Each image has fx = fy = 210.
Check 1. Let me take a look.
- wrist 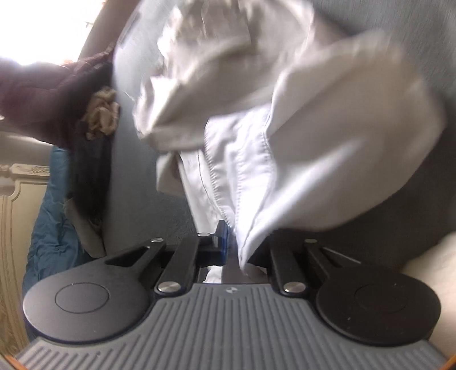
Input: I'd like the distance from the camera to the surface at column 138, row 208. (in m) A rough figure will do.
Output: about 0.41 m
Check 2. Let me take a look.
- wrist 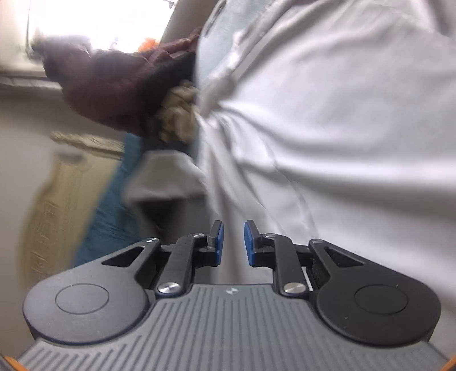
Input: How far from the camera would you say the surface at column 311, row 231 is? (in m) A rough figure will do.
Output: about 0.19 m
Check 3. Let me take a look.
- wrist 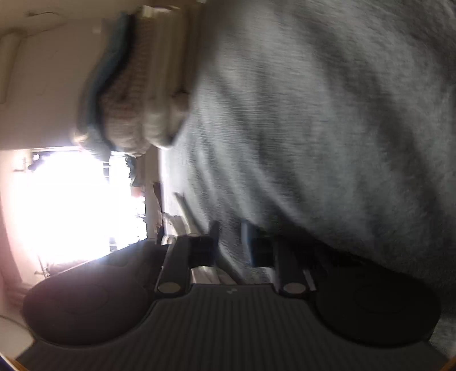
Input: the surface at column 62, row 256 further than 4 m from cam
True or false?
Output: false
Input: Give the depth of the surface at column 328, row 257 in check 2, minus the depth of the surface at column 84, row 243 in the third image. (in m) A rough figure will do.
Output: -2.12 m
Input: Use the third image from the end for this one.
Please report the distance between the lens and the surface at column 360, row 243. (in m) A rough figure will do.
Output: about 0.15 m
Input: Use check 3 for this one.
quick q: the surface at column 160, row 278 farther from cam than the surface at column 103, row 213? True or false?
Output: false
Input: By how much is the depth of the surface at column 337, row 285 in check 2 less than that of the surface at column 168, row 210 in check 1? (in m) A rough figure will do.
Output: 0.27 m
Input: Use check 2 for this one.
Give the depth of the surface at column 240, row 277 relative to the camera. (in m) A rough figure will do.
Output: about 0.28 m
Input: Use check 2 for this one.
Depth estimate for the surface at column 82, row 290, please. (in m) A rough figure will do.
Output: about 0.05 m
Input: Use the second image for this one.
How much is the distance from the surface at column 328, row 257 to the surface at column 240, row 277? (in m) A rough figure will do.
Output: about 0.22 m
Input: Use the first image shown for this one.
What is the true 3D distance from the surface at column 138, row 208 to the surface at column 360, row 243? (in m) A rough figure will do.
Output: about 0.40 m
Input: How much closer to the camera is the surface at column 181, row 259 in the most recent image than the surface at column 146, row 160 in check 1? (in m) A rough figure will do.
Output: 0.33 m
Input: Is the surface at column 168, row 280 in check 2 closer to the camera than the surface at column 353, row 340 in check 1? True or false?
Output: false
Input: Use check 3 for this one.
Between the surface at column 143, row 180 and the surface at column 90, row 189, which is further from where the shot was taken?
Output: the surface at column 90, row 189
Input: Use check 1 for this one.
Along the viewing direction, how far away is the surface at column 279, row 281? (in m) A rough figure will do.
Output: about 0.06 m
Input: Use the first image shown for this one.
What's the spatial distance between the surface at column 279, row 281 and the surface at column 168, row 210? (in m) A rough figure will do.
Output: about 0.29 m
